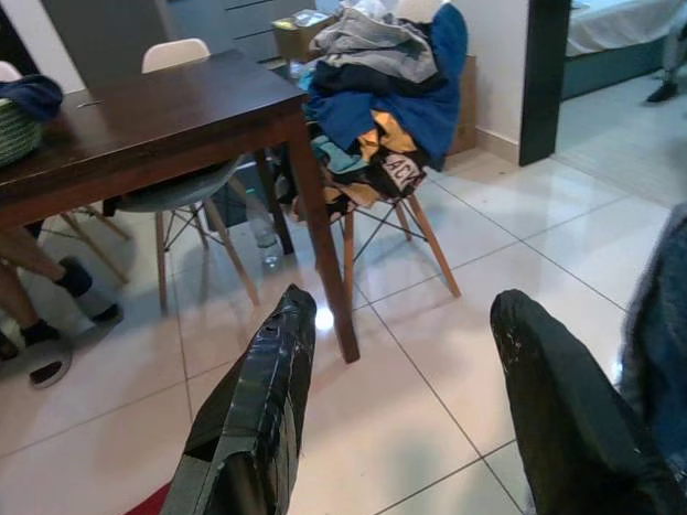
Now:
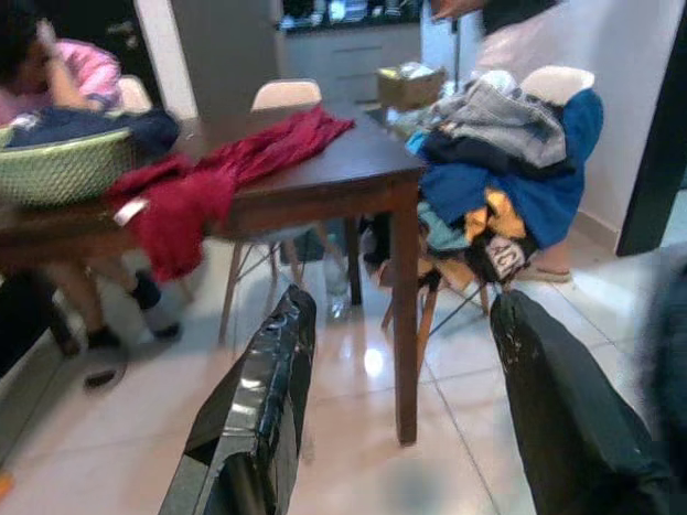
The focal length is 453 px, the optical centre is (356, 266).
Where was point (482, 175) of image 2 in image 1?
[367, 99]
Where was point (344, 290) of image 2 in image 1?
[274, 242]
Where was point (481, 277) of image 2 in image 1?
[384, 193]
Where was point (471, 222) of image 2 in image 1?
[365, 144]
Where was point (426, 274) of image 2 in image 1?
[334, 200]
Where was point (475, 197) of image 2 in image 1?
[364, 120]
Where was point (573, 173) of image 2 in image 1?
[448, 84]
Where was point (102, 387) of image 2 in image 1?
[50, 380]
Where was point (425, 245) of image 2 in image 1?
[328, 173]
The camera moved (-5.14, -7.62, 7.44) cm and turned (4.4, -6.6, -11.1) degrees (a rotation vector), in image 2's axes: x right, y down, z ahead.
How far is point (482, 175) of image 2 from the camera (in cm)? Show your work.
Same point in image 1: (367, 99)
Lens distortion: small
Corrected for the turn = (367, 99) rotated by (-4.4, 6.6, 11.1) degrees = (447, 146)
Shift in x = 447 - 482 = -35 px
Pixels from centre = 447 - 356 = 91 px
Depth = (focal length × move right - pixels from centre × move ahead) / shift = (453 × (-5.14) - 91 × 7.44) / (-35) = (-2328.42 - 677.04) / (-35) = -3005.46 / (-35) = 85.9 cm
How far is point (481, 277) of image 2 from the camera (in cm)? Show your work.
Same point in image 1: (384, 193)
Lens distortion: small
Corrected for the turn = (384, 193) rotated by (-4.4, 6.6, 11.1) degrees = (447, 239)
Shift in y = 239 - 277 = -38 px
Pixels from centre = 239 - 266 = -27 px
Depth = (focal length × move down - pixels from centre × move ahead) / shift = (453 × (-7.62) - (-27) × 7.44) / (-38) = (-3451.86 - (-200.88)) / (-38) = -3250.98 / (-38) = 85.6 cm
